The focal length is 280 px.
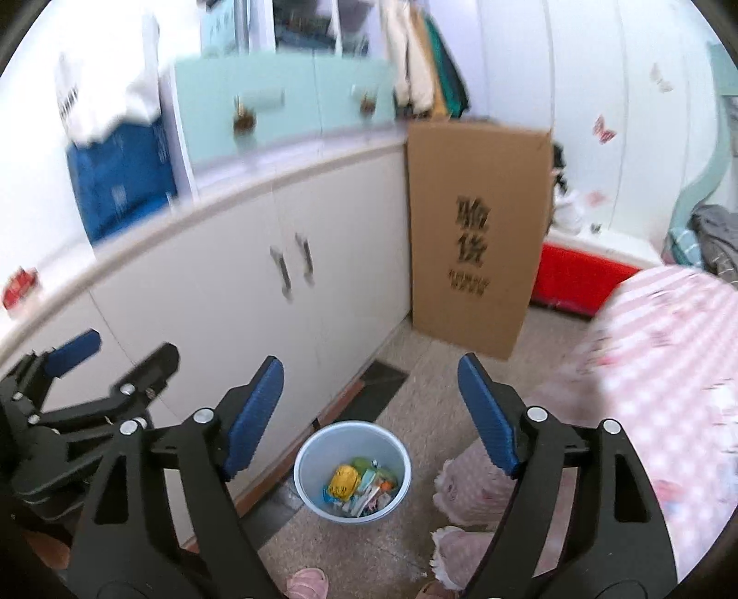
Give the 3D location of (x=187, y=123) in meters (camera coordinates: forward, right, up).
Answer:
(0.388, -0.343, 0.299)

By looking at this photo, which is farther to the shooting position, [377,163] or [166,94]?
[377,163]

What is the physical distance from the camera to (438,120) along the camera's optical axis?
3.003 feet

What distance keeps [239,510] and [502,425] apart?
901 millimetres

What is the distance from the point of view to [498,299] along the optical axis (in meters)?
0.90

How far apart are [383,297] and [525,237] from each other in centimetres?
50.4

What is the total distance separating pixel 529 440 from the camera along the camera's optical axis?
6.5 centimetres

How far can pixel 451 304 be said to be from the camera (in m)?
1.02

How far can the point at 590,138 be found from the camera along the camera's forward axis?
0.91 meters

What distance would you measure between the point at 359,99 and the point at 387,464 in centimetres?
102.2

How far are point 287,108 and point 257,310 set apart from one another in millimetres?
463

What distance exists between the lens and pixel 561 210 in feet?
3.31

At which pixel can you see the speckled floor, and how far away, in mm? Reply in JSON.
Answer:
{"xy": [415, 368], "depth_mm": 1026}

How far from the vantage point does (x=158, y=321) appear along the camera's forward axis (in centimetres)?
36.0

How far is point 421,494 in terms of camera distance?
62.5 cm

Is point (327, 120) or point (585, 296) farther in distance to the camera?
point (585, 296)

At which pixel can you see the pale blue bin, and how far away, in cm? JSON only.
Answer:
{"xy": [352, 469], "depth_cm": 62.9}

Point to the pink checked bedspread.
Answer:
(668, 349)

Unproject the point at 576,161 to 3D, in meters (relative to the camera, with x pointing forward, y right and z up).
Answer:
(1.016, 0.998, 0.590)

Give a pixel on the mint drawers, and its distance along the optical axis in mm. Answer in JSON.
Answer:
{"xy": [286, 110], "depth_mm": 555}

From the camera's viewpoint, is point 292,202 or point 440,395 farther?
point 440,395
